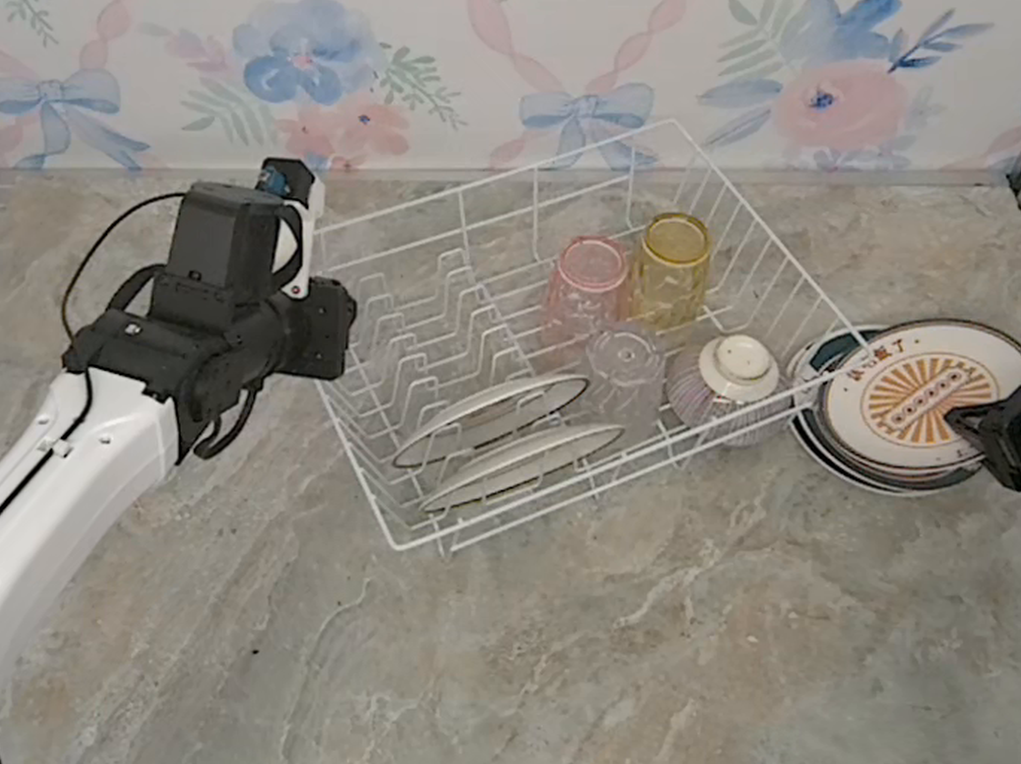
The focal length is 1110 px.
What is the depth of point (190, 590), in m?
0.930
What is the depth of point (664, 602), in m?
0.924
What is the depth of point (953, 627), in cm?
91.0
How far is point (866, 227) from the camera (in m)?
1.188
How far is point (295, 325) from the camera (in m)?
0.739
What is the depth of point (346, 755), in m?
0.845
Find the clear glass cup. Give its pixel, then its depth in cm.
(614, 383), 93.2 cm
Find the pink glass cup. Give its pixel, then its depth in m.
(590, 289), 0.988 m
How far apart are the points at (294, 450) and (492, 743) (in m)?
0.311
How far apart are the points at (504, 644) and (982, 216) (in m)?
0.711
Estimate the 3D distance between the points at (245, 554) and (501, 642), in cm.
22.9
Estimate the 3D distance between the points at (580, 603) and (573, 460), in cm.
12.0
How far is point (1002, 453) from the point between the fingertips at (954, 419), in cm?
9.4
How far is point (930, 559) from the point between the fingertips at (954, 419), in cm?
12.2
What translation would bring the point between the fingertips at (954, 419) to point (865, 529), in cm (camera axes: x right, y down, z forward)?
-6.9, 9.8, 1.8
